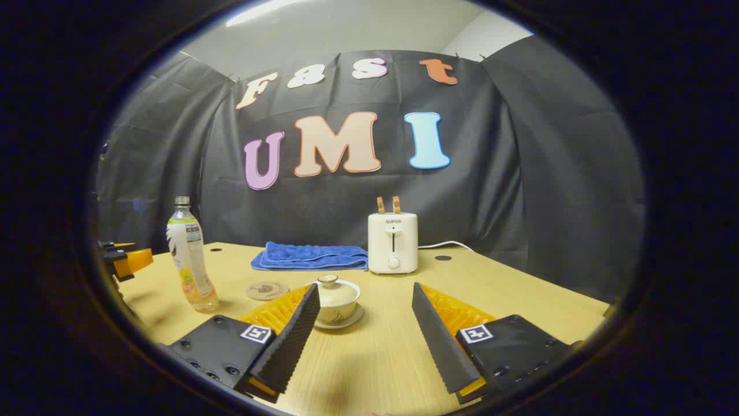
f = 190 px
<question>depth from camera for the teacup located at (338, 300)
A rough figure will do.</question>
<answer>0.21 metres</answer>
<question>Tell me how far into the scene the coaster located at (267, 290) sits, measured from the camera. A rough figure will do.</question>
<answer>0.31 metres</answer>
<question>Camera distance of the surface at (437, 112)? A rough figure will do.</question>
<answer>0.71 metres</answer>
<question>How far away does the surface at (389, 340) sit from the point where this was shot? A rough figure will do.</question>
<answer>0.19 metres</answer>
